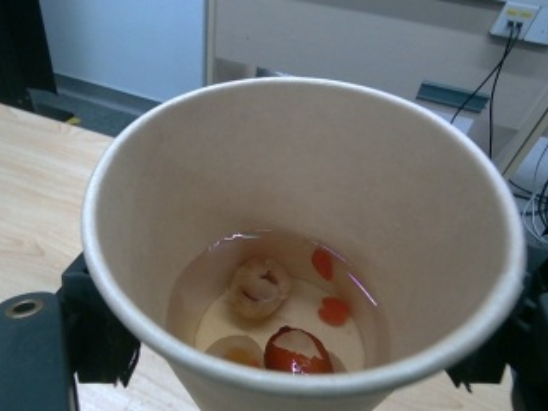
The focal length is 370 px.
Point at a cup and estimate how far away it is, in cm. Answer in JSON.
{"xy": [312, 158], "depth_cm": 12.3}
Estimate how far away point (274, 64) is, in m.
1.406
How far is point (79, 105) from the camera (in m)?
1.734
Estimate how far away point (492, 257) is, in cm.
6.8
